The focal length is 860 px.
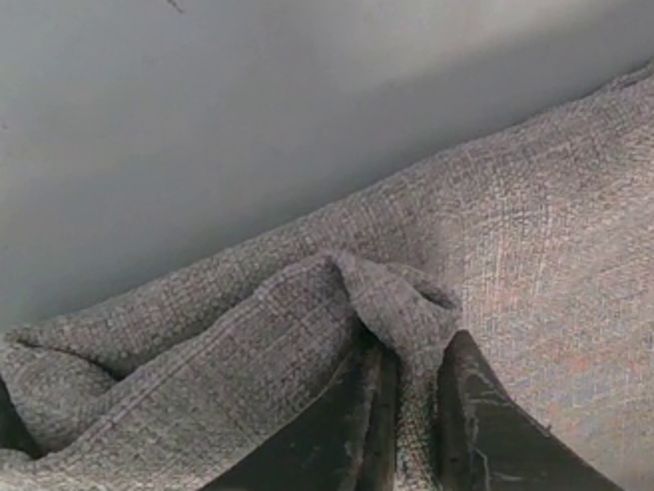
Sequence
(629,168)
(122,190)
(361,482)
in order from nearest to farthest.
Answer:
(361,482) < (122,190) < (629,168)

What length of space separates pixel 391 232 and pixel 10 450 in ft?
0.217

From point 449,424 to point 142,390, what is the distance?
0.046 metres

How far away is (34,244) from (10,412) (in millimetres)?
27

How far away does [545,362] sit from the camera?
0.596ft

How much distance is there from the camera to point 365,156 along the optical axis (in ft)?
0.456

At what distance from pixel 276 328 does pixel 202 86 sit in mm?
38

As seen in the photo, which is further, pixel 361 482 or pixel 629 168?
pixel 629 168

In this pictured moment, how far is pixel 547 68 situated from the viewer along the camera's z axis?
0.472 feet

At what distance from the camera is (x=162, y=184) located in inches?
5.01

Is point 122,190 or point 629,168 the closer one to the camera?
point 122,190

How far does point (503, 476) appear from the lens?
8.1 centimetres

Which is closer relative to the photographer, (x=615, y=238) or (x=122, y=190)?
(x=122, y=190)

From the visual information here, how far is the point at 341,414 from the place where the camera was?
0.331ft

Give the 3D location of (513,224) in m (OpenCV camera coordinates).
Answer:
(0.033, -0.004, 0.147)

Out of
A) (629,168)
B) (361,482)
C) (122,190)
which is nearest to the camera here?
(361,482)

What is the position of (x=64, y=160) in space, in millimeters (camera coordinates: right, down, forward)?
(-34, -11, 119)

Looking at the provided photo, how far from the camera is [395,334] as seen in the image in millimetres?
129

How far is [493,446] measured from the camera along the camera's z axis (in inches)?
3.52

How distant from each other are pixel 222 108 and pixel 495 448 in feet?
0.204

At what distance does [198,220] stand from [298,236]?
0.051 feet

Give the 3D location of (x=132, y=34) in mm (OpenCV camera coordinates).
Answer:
(-24, -27, 112)

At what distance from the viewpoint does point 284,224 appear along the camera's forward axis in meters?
0.138
